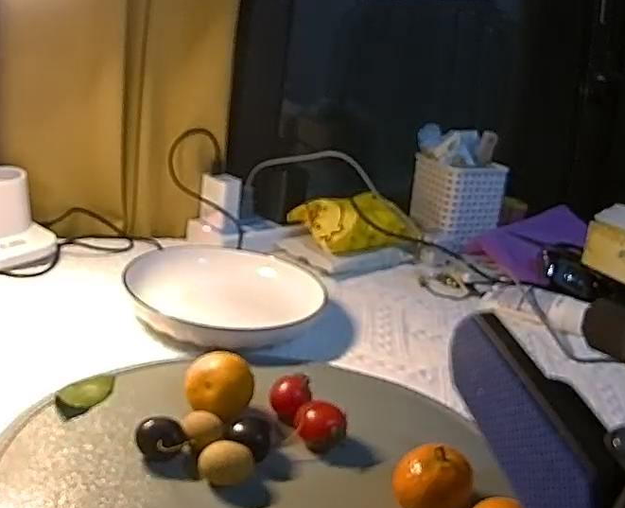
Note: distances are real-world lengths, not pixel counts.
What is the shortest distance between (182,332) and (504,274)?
1.213ft

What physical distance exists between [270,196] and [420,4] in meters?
0.441

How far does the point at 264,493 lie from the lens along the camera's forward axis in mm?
298

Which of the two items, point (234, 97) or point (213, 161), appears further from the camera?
point (234, 97)

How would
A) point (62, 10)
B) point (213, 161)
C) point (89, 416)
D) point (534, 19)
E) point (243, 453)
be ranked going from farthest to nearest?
point (534, 19)
point (213, 161)
point (62, 10)
point (89, 416)
point (243, 453)

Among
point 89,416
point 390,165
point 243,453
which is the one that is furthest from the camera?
point 390,165

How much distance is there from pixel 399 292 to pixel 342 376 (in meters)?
0.196

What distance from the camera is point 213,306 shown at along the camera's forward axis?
505 mm

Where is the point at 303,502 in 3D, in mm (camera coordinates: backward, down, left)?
(-296, 136, 0)

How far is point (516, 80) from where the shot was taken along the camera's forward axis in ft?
3.722

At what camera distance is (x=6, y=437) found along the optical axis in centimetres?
28.6

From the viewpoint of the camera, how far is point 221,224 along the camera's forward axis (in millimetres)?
653

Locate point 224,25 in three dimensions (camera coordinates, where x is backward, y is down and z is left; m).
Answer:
(-0.571, -0.241, 0.089)

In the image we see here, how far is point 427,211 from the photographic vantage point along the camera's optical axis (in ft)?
2.468

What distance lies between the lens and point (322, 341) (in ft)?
1.608

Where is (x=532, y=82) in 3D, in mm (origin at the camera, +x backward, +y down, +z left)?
(-1185, -355, -503)

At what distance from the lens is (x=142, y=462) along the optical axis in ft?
0.990

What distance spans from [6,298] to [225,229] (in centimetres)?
27.0

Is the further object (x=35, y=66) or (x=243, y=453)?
(x=35, y=66)

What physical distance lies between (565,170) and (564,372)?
0.855 metres

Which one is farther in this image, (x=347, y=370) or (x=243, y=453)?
(x=347, y=370)

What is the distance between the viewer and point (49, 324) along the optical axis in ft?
1.391

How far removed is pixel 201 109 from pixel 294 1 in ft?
0.714
